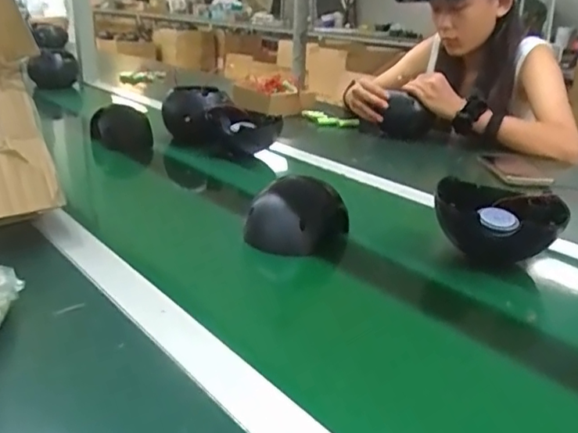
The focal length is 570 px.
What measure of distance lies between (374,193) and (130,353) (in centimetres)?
53.2

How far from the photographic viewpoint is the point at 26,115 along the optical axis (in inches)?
23.02

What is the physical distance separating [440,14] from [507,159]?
14.05 inches

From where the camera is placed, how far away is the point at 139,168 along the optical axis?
1015 mm

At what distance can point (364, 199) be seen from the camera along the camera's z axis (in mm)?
886

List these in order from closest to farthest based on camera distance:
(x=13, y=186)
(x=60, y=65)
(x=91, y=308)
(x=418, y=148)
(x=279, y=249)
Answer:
(x=91, y=308) → (x=13, y=186) → (x=279, y=249) → (x=418, y=148) → (x=60, y=65)

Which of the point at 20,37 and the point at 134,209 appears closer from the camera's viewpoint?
the point at 20,37

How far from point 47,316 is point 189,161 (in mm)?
545

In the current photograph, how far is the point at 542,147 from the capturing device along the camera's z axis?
1.08 meters

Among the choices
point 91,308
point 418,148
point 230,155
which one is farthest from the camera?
point 418,148

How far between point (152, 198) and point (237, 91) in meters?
0.45

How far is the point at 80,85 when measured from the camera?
1.66 meters

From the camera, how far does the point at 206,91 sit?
1.03 meters

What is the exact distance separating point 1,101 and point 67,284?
0.21 metres

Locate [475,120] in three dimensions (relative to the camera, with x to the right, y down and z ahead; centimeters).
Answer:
(35.4, -18.2, 108.8)

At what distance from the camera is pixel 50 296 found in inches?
18.96

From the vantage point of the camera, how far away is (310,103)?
1347 millimetres

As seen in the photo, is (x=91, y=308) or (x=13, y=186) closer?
(x=91, y=308)

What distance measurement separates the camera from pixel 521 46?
3.843ft

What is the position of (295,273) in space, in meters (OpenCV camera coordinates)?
(0.007, 0.063, 0.633)

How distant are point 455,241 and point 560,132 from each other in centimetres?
61.7

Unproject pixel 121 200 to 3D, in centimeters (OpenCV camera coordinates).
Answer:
(-30.8, -3.0, 106.0)

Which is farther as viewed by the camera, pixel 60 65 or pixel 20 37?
pixel 60 65
